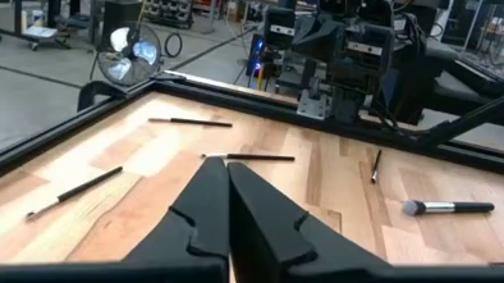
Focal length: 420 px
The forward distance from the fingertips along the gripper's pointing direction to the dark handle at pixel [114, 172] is 25.9 cm.
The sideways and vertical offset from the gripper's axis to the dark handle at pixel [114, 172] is 8.7 cm to the left and 14.2 cm down.
